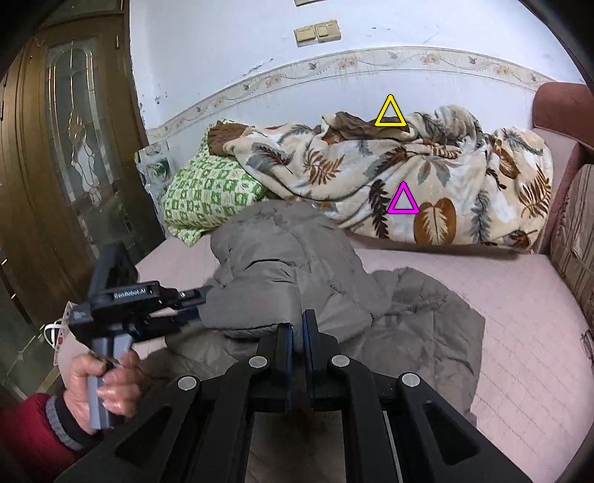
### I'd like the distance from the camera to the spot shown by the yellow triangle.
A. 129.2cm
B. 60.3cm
B.

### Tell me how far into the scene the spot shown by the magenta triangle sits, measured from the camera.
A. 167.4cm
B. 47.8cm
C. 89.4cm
B.

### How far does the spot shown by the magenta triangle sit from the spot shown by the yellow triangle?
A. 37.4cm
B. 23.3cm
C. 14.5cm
A.

